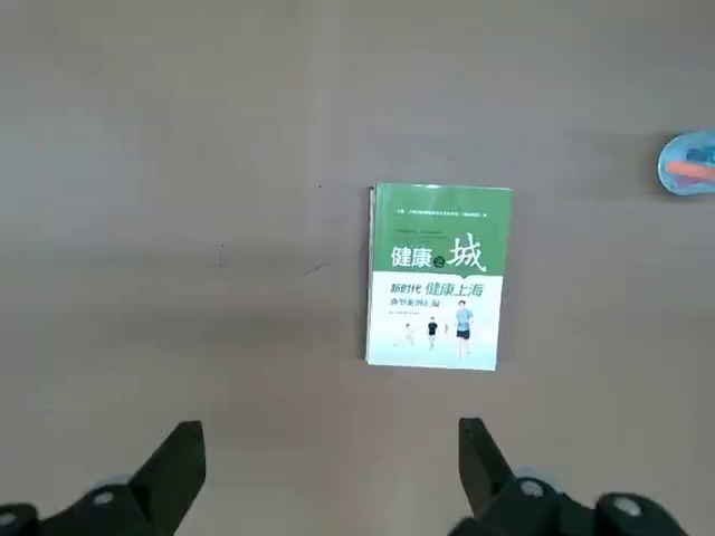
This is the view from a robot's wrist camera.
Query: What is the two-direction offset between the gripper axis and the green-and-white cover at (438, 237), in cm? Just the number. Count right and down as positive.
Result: 10.9, -5.0
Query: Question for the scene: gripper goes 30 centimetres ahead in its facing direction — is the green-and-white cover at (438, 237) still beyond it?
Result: Yes.
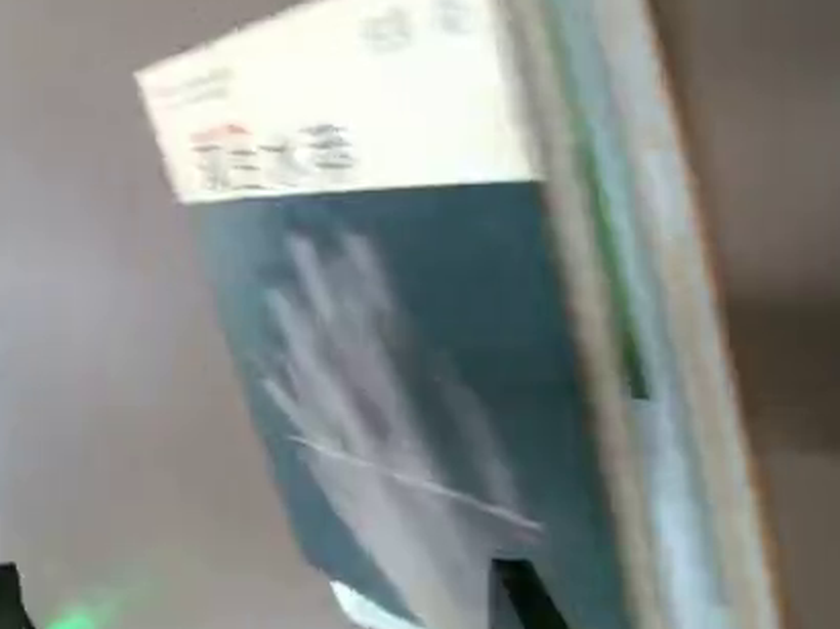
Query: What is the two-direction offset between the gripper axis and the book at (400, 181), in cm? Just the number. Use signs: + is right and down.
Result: 3.2, -7.5
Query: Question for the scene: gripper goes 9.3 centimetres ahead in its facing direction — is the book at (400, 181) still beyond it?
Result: No.
